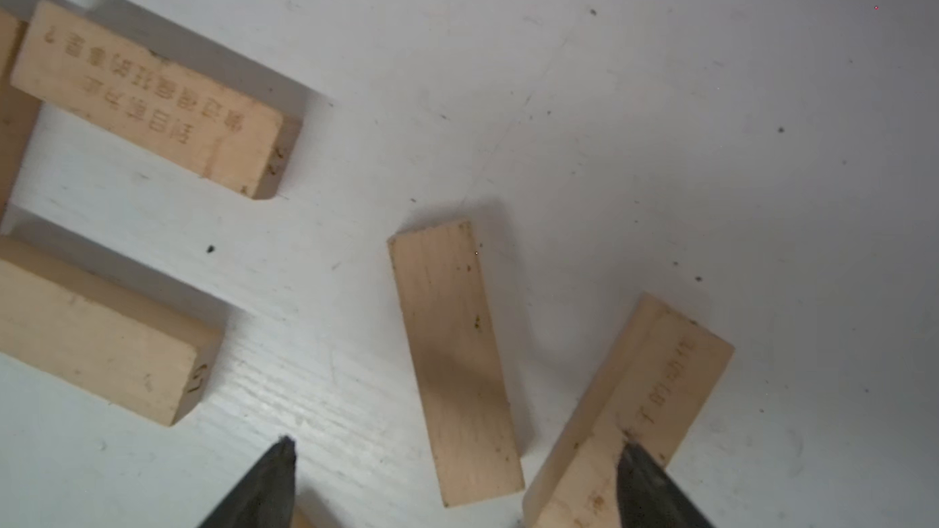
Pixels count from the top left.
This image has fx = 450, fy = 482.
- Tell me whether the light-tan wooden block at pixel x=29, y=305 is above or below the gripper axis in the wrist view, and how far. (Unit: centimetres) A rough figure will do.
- Move 1 cm up.
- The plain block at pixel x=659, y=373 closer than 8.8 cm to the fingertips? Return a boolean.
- true
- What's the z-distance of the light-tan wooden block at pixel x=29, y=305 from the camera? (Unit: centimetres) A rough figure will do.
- The light-tan wooden block at pixel x=29, y=305 sits about 13 cm away.
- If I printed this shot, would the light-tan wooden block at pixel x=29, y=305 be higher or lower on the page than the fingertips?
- The light-tan wooden block at pixel x=29, y=305 is higher in the shot.
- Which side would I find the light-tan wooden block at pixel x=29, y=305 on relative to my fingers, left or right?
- That's left.
